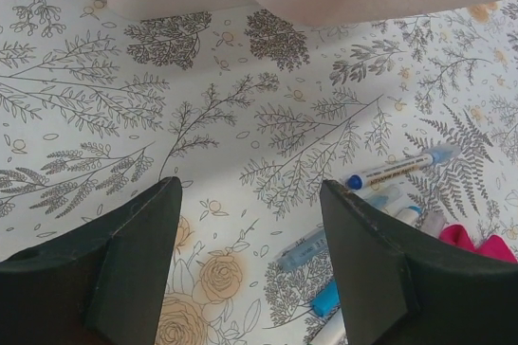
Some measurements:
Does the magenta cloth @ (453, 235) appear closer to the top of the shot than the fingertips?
no
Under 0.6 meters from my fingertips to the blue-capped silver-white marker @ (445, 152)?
yes
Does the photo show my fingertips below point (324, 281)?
no
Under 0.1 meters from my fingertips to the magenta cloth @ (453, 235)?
no
